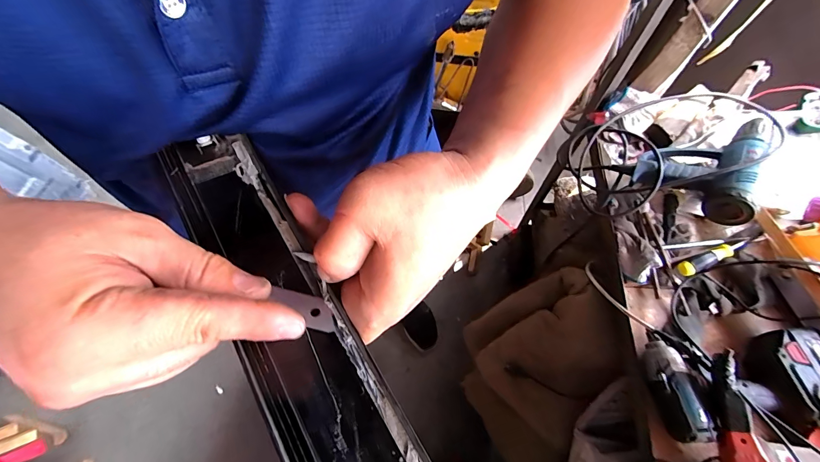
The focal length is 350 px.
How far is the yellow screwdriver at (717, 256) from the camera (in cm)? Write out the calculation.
Edge pixels: (676, 273), (750, 240)
Real span across the view ~ 14.1 cm
Span in pixels = sqrt((750 - 676)**2 + (273 - 240)**2) = 81 px
Depth = focal length * real span / span in pixels = 350 * 14.1 / 81 = 60.9 cm
